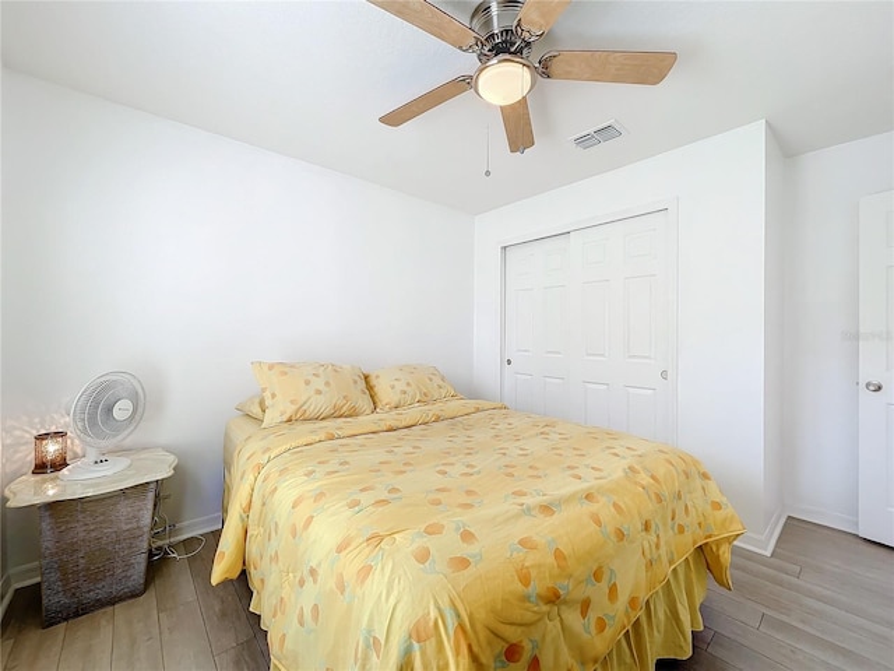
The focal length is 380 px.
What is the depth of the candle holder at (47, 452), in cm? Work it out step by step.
Endpoints: (50, 431), (50, 473)
True span: about 19.3 cm
Span in the image = 473 - 431 = 42 px
Depth = focal length * true span / span in the image = 380 * 19.3 / 42 = 174.6 cm
